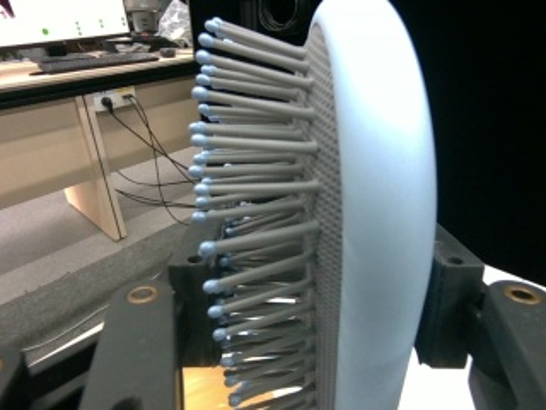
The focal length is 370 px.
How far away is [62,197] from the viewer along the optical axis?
7.099ft

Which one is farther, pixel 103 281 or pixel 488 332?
pixel 103 281

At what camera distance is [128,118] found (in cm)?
157.8

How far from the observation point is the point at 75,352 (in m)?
0.066

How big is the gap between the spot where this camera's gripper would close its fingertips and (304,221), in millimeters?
32

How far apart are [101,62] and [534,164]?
1487 millimetres

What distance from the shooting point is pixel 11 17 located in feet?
4.864

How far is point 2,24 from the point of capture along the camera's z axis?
147.0 cm

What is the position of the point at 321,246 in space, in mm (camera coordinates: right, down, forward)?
(10, 9, 76)

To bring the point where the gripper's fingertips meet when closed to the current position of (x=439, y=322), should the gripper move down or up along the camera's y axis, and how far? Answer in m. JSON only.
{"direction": "down", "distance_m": 0.018}

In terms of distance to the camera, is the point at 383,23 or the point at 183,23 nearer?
the point at 383,23

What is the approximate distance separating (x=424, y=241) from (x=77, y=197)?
2.153 metres

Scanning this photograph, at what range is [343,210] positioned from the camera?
63 mm

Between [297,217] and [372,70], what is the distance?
3.6 centimetres

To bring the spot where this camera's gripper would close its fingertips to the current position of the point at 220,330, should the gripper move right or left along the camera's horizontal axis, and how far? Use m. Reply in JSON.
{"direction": "left", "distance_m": 0.022}

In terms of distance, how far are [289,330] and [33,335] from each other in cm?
151.0

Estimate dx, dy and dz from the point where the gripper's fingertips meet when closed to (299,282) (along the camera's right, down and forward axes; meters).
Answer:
(-0.006, 0.009, -0.034)

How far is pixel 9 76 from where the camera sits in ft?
4.369

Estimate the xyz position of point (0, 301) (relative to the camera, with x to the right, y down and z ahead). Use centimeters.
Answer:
(-103.6, 36.7, 141.4)

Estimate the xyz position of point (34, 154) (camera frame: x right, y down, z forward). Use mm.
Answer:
(-884, -187, 1381)

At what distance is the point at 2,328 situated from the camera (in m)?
1.297

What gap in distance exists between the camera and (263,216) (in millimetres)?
86

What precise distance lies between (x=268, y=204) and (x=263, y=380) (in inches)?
1.54

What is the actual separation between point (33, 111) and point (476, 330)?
1590mm

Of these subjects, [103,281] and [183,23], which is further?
[183,23]

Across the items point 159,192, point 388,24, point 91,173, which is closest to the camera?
point 388,24

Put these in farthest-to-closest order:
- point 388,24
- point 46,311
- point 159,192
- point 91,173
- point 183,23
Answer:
point 159,192
point 183,23
point 91,173
point 46,311
point 388,24
